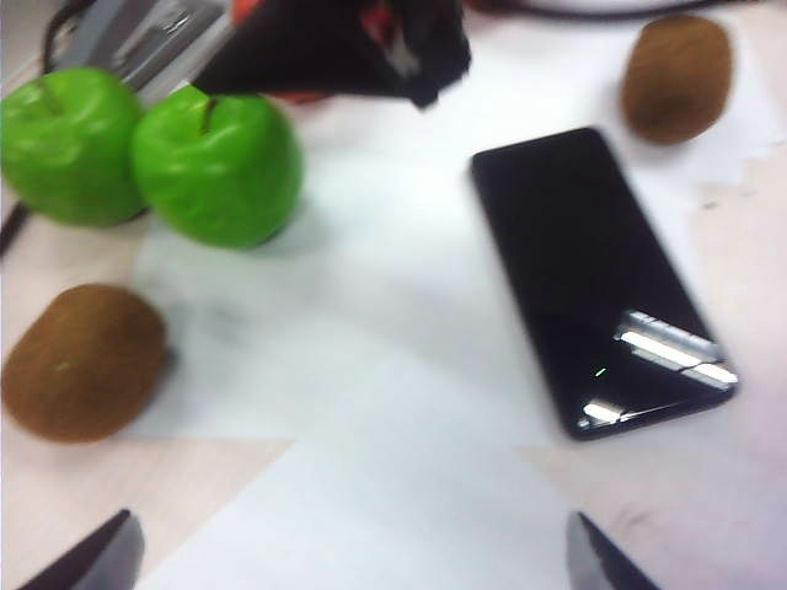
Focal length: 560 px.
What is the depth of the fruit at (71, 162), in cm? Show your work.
Real size: about 7.8 cm
Endpoints: (69, 69), (73, 224)
Size in pixels = sqrt((73 - 69)^2 + (224 - 69)^2) = 155 px
Distance from the camera = focal length * real size / size in pixels = 560 * 7.8 / 155 = 28.2 cm
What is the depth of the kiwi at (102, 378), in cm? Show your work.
Real size: about 5.6 cm
Endpoints: (33, 325), (141, 408)
Size in pixels = sqrt((141 - 33)^2 + (408 - 325)^2) = 136 px
Distance from the camera = focal length * real size / size in pixels = 560 * 5.6 / 136 = 23.1 cm
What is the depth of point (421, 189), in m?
0.322
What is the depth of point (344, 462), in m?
0.252
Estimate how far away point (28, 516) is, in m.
0.248
